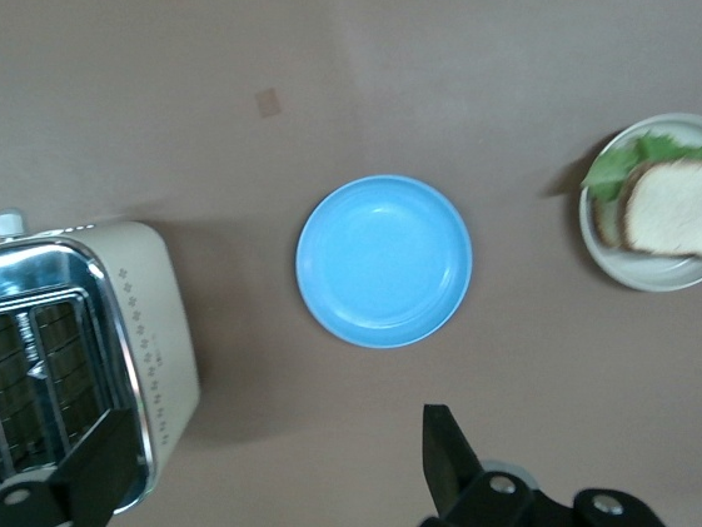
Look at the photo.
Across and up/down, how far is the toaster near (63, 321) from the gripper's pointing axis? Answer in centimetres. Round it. It's 21 centimetres left and 4 centimetres down.
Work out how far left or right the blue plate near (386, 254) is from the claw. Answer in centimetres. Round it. That's 9 centimetres right.
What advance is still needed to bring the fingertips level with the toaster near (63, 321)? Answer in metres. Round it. Approximately 0.25 metres.
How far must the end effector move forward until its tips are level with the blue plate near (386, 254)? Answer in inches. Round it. It's 16 inches.
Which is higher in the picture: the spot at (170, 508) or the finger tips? In the picture, the finger tips appear higher than the spot at (170, 508).
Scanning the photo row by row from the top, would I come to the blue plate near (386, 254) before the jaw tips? Yes.
